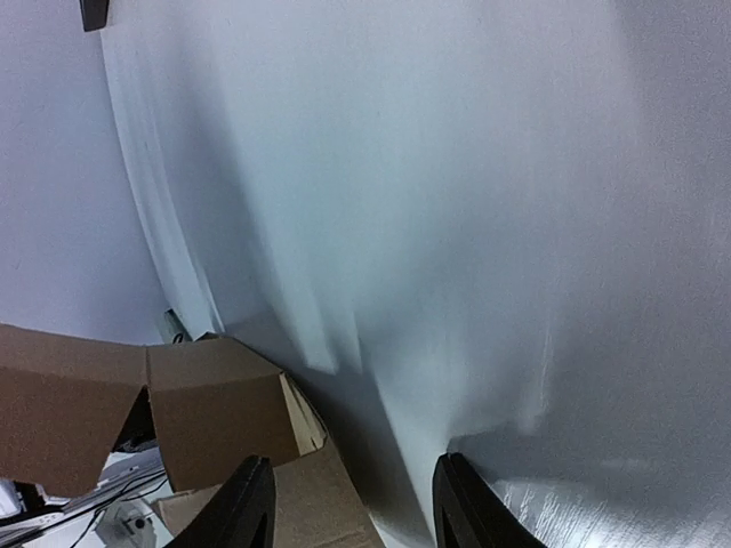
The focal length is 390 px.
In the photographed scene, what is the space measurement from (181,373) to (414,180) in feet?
0.450

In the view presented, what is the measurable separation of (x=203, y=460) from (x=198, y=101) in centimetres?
15.0

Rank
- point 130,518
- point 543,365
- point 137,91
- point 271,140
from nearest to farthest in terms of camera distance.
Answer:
point 543,365
point 271,140
point 137,91
point 130,518

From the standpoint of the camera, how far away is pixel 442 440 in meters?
0.093

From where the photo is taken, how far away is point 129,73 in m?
0.280

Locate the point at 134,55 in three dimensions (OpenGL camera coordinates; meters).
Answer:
(-0.175, 0.172, -0.240)

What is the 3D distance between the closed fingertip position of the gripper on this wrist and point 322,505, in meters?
0.051

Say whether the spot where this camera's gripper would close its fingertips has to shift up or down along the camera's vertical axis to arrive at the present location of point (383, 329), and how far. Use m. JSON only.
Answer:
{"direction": "up", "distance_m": 0.039}

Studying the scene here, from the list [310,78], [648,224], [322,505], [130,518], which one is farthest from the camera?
[130,518]

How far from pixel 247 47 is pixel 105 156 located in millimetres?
562

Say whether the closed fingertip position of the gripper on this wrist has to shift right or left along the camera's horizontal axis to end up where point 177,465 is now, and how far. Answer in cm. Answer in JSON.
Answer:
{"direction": "left", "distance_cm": 7.0}

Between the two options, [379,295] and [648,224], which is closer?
[648,224]

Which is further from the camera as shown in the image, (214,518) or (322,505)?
(322,505)

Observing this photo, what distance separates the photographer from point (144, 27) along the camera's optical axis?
195 millimetres

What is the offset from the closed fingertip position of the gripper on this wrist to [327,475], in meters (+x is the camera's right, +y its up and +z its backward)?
(-0.010, -0.021, -0.037)

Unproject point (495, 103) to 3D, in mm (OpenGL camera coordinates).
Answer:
(20, 24, -50)

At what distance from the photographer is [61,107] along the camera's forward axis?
0.444 m

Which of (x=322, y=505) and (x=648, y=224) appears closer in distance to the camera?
(x=648, y=224)

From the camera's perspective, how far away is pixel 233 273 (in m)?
0.195

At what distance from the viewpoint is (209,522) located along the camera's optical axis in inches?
2.45

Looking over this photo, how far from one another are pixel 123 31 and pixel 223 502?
1.208 ft

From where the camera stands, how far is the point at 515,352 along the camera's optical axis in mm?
64

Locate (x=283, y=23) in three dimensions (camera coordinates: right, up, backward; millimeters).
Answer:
(-18, 61, -81)

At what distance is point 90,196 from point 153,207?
0.810 feet

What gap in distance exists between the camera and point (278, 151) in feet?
0.352

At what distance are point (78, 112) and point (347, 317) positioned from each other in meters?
0.614

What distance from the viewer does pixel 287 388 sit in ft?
0.507
